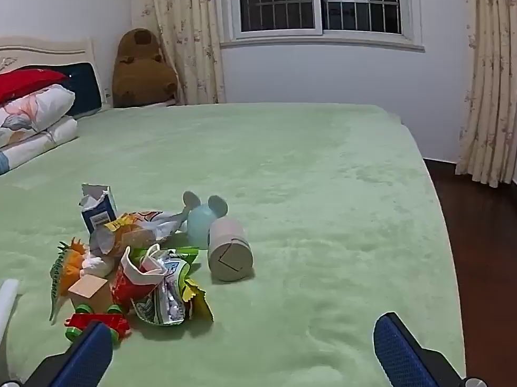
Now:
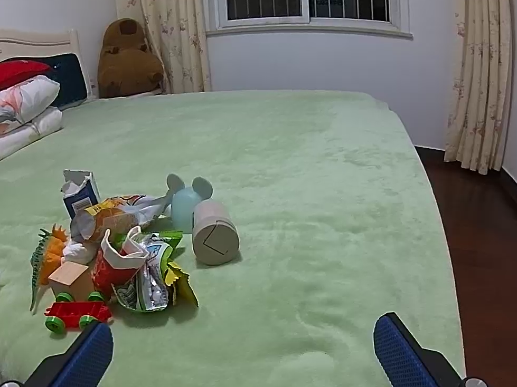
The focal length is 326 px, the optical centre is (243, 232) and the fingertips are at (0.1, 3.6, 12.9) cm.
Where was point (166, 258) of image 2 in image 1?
[184, 275]
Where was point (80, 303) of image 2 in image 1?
[98, 315]
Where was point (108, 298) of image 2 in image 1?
[127, 311]
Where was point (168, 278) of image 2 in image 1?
[186, 294]
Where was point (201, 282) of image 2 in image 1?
[217, 298]
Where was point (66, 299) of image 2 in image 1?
[86, 311]
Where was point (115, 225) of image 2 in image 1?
[134, 241]
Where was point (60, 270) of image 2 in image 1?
[80, 283]
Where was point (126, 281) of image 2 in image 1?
[145, 295]
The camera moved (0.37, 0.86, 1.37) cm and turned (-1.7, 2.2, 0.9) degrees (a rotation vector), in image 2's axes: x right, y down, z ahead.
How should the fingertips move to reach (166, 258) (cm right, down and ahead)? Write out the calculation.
In image 1: (184, 275)
Lens distortion: small
With the camera's turn undone = (184, 275) rotated by (1.7, -2.2, -0.9) degrees = (172, 267)
Disparity in y = 267 - 258 = 9 px, too small to triangulate
Depth ≈ 27.6 cm
Right of the camera ≈ -6.7 cm
Down from the camera ≈ 2.3 cm
Offset = (right, down, depth) - fingertips = (-6.7, 2.3, 27.6) - (0.1, 3.6, 12.9) = (-6.8, -1.3, 14.7) cm
Between the fingers? no
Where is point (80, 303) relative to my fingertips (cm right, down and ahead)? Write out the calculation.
In image 1: (98, 315)
Lens distortion: too large to triangulate
Depth ≈ 28.0 cm
Right of the camera ≈ -15.8 cm
Down from the camera ≈ 6.9 cm
Offset = (right, down, depth) - fingertips = (-15.8, 6.9, 28.0) - (0.1, 3.6, 12.9) = (-15.9, 3.3, 15.1) cm
Between the fingers? no
